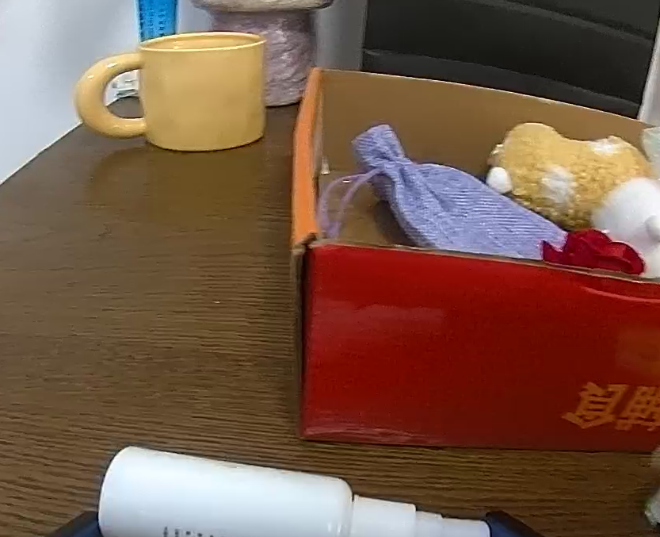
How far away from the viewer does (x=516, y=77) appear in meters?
0.480

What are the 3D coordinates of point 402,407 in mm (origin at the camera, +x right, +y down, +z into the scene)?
(22, 41, 173)

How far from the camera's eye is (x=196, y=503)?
0.123 m

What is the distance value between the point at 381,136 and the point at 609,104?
29.0 centimetres

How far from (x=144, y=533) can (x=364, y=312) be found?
0.078 metres

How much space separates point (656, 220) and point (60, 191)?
0.344 meters

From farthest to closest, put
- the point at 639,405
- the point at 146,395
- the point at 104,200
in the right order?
the point at 104,200 > the point at 146,395 > the point at 639,405

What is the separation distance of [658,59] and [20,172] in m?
0.644

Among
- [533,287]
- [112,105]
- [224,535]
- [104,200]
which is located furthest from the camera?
[112,105]

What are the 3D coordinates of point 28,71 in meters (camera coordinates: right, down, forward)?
(-0.358, -0.254, 0.629)

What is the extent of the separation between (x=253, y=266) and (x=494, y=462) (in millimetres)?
147

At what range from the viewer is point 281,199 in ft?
1.144

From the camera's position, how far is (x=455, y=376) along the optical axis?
0.166 metres

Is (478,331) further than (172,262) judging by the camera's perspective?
No

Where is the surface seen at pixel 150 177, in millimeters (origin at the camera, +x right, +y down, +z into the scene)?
(-116, -62, 374)

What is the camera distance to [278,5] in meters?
0.474

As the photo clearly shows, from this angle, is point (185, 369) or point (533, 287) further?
point (185, 369)

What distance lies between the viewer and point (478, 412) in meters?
0.174

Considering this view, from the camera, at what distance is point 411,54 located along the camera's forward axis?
48.4 cm

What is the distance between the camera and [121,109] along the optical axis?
1.708 feet

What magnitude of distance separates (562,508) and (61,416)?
17.1 cm

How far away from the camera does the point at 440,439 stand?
0.594 feet

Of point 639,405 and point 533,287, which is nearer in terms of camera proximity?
point 533,287
